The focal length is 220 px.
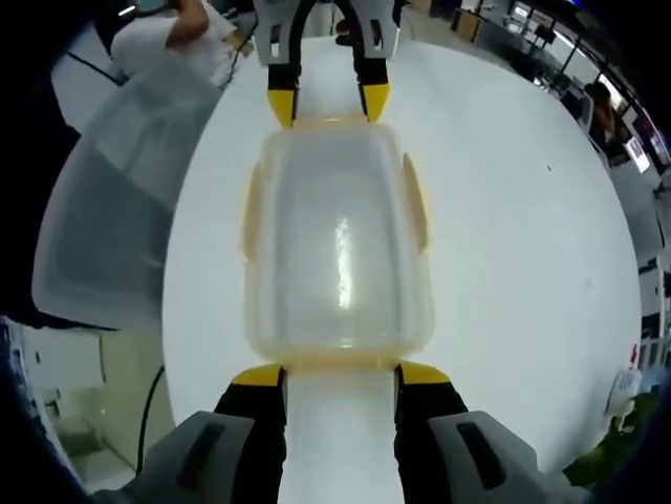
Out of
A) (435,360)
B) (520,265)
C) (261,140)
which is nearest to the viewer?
(435,360)

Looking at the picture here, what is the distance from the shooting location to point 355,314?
17.8 cm

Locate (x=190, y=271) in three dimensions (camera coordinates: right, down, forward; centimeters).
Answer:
(-15.7, 1.4, 19.8)

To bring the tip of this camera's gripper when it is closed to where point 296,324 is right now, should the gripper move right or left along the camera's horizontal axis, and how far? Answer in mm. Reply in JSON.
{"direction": "left", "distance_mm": 47}

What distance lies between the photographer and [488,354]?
6.65 inches

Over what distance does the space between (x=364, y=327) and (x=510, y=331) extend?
161 millimetres

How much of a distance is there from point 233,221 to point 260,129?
0.14 meters

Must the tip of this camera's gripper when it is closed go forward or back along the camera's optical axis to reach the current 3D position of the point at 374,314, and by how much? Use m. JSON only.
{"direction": "forward", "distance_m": 0.050}

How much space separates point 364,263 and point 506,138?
33.9cm

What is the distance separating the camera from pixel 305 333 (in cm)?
17.3

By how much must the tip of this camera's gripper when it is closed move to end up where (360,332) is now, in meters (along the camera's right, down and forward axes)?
(0.006, 0.004, 0.043)

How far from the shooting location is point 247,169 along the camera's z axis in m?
0.23

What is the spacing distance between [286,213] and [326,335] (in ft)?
0.39

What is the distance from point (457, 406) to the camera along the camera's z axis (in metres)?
0.06

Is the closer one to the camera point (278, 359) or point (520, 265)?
point (278, 359)

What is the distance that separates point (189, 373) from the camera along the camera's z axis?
0.549 ft

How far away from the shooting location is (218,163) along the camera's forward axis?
9.32 inches

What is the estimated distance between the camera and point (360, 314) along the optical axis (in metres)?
0.18

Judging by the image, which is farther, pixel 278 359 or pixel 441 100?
pixel 441 100

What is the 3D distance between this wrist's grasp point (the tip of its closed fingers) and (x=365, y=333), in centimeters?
4.4

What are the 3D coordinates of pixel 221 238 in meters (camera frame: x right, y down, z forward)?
(-0.121, -0.020, 0.207)

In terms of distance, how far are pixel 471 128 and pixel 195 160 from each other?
1.338 feet

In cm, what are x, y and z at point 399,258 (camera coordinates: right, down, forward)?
(5.4, 0.1, 19.2)

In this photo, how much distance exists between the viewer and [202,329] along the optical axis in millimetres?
181

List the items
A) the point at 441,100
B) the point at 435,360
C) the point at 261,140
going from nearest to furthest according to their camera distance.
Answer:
the point at 435,360 < the point at 261,140 < the point at 441,100

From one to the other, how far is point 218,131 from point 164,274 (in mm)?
216
